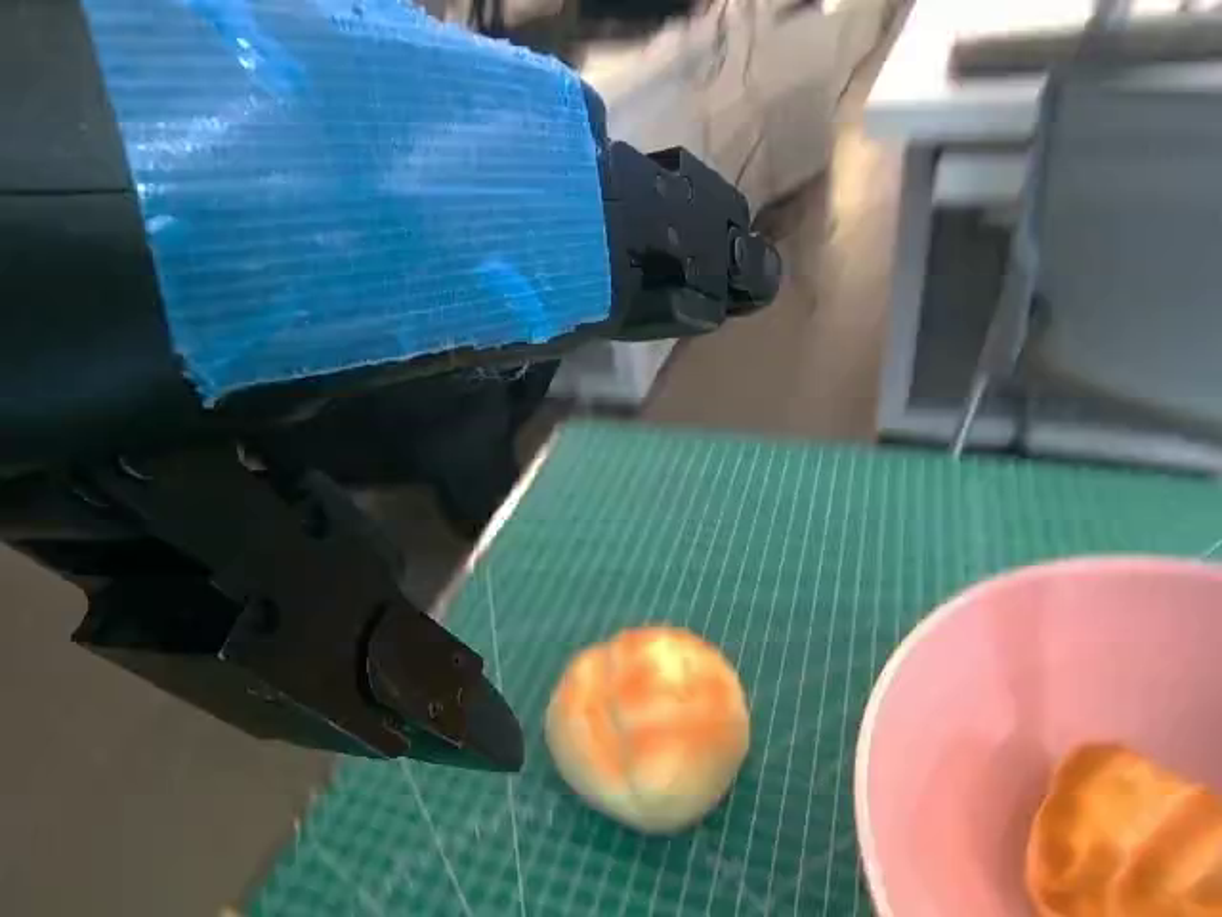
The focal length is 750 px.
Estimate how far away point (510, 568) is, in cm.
40.6
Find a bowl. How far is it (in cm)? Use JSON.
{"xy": [955, 725], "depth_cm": 24.1}
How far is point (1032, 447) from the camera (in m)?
1.366
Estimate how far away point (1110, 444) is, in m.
1.299
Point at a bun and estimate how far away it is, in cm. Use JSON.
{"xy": [648, 725], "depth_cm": 27.0}
